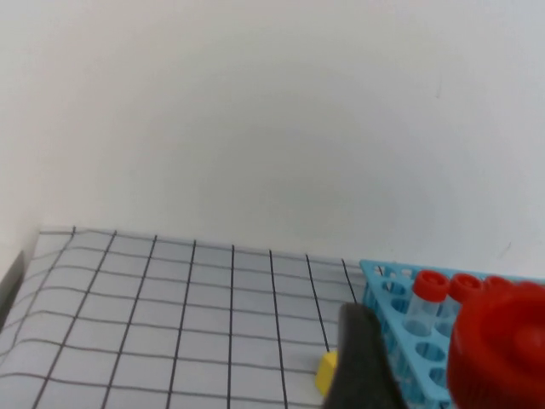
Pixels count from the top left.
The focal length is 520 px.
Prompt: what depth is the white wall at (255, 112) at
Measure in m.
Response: 0.618 meters.

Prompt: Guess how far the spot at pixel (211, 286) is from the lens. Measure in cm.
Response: 61.1 centimeters.

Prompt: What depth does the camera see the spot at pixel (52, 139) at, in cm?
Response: 62.6 centimeters.

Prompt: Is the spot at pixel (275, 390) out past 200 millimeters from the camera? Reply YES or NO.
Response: YES.

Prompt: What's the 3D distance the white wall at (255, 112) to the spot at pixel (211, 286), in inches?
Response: 8.4 inches.

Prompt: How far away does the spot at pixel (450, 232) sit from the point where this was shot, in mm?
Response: 705 millimeters.

